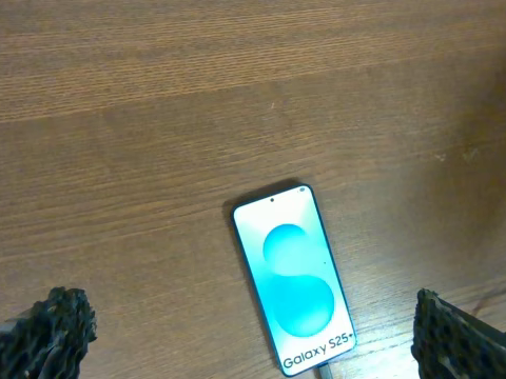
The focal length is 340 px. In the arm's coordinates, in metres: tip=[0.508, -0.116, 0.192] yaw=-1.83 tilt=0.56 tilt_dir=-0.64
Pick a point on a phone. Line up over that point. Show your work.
Phone: at (280, 232)
Spot straight below the gripper: (204, 242)
Offset right in the picture ≈ 0.065 m
Offset up in the picture ≈ 0.009 m
Picture right, in the arm's axes = (cos(yaw), sin(yaw)) = (cos(-1.83), sin(-1.83)) = (-0.256, -0.967)
Picture up, in the arm's axes = (-sin(yaw), cos(yaw)) = (0.967, -0.256)
Move = offset right × picture right + offset up × picture up = 0.065 × (-0.256, -0.967) + 0.009 × (0.967, -0.256) = (-0.008, -0.065) m
Goal = tip + move = (0.508, -0.116) + (-0.008, -0.065) = (0.500, -0.181) m
Distance to move = √((-0.008)² + (-0.065)²) = 0.065 m
Lined up before moving (within 0.02 m)? 0.065 ≥ 0.02, so no
